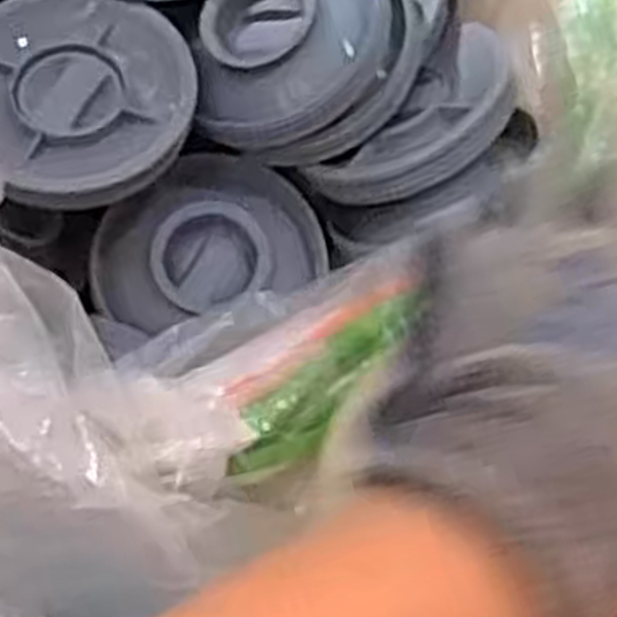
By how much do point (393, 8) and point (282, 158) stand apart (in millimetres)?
107

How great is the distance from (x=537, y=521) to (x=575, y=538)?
11 mm

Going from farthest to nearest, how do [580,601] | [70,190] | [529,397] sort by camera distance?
[70,190]
[529,397]
[580,601]

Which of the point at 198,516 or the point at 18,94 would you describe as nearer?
the point at 198,516

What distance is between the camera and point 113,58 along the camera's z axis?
668mm

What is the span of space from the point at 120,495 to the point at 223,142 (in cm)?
27.2

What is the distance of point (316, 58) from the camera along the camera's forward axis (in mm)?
702

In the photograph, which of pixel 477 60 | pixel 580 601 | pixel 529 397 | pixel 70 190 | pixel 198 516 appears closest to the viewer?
pixel 580 601

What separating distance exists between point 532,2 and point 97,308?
334mm

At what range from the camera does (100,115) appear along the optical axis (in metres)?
0.674

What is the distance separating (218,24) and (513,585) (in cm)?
48.9

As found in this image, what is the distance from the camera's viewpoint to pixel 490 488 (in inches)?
10.78

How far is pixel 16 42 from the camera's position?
66.0 centimetres

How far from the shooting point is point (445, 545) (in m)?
0.275

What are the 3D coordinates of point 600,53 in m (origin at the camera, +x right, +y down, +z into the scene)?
(0.159, -0.140, 0.668)

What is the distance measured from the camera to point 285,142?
706 mm

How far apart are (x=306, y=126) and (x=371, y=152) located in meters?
0.041

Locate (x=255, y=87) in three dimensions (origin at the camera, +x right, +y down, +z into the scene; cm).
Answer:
(-3.1, -12.9, 70.0)

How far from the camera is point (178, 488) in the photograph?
0.523 metres

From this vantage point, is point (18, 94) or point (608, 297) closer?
point (608, 297)

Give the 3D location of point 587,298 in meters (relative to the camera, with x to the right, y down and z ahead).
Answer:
(0.074, -0.003, 0.324)

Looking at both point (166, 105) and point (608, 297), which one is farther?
point (166, 105)

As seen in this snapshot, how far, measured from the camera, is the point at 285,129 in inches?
27.72
